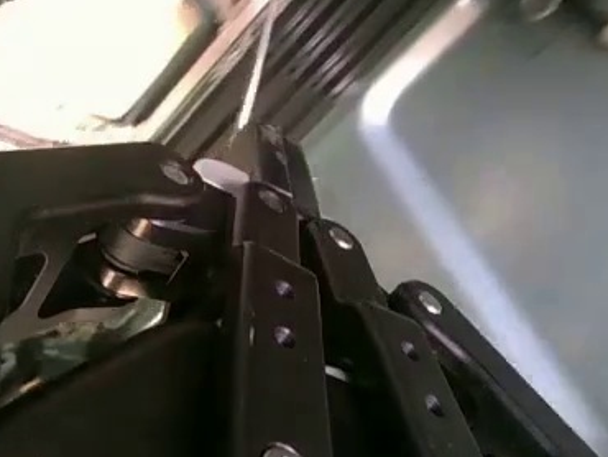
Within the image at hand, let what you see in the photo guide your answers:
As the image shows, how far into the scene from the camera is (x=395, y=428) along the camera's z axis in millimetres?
79

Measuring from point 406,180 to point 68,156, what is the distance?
0.401 feet

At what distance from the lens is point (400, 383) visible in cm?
8.3

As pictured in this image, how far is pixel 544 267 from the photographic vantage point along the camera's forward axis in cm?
16.9

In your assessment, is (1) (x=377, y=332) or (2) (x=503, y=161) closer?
(1) (x=377, y=332)

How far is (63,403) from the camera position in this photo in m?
0.066

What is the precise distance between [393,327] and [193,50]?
4.01 inches

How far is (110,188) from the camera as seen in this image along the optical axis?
9.4 centimetres

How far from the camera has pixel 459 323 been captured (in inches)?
4.53

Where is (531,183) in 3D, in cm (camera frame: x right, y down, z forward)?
(5.9, -1.2, 17.5)

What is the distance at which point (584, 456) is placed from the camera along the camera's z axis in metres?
0.095

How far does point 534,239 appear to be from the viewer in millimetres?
171

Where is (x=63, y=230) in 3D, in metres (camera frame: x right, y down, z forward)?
(-0.033, 0.000, 0.087)

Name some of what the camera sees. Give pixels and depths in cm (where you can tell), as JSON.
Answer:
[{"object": "cpu", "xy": [73, 5], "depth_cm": 14.0}, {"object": "thin metal lever wire", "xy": [253, 71]}]

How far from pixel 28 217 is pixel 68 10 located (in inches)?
3.13

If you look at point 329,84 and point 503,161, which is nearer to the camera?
point 503,161

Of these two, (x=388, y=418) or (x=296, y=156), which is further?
(x=296, y=156)

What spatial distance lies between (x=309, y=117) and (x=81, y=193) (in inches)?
5.04
